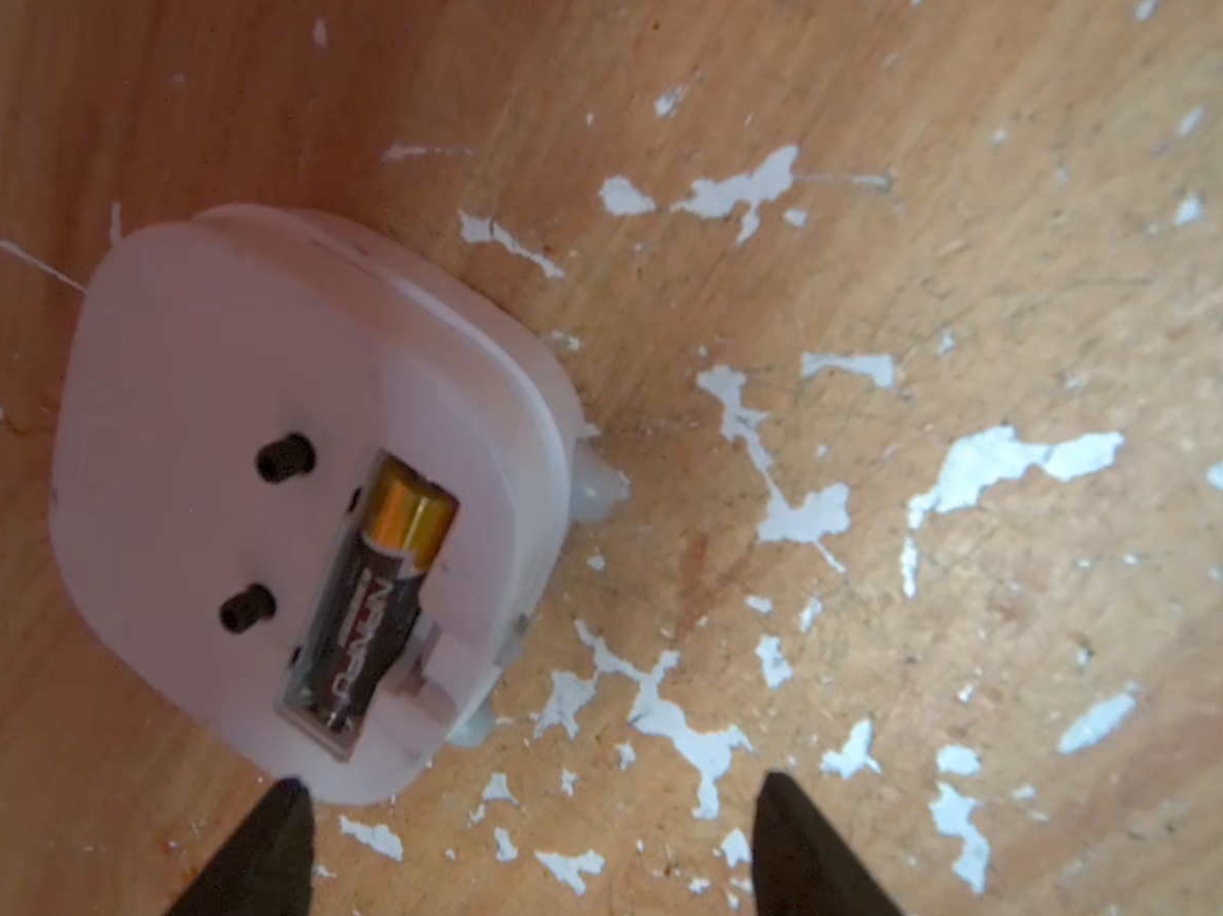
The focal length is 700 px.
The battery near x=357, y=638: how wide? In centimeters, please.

1.6 cm

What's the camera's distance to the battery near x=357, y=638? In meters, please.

0.117 m

